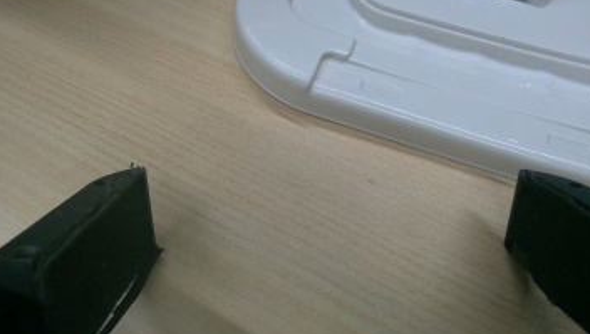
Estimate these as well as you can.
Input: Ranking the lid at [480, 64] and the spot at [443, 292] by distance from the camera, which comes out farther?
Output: lid at [480, 64]
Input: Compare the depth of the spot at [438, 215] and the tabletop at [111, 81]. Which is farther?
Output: tabletop at [111, 81]
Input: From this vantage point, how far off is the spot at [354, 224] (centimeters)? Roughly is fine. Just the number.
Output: 10
